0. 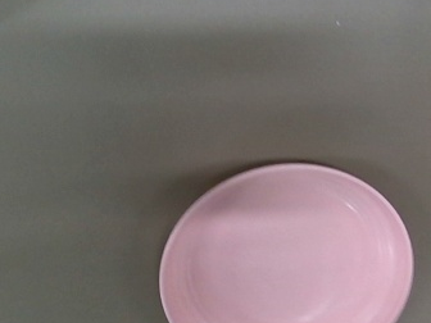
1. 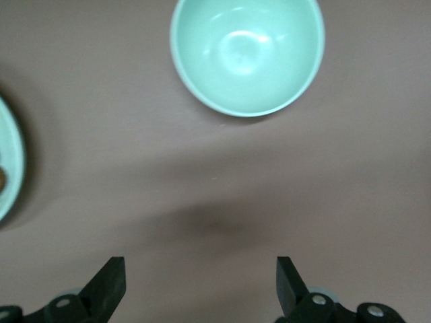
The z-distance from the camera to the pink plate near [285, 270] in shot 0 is 40.0 centimeters.
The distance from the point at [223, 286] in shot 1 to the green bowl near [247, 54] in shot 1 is 26.9 centimeters.
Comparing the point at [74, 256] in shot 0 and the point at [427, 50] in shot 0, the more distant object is the point at [74, 256] in shot 0.
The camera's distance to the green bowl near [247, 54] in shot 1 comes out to 27.6 centimeters.
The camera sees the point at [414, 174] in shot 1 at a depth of 31.0 centimeters.
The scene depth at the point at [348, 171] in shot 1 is 30.6 centimeters.
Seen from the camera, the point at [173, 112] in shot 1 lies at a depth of 28.9 centimeters.
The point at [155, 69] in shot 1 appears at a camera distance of 28.2 centimeters.
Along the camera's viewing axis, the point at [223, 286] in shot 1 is 31.6 centimeters out.
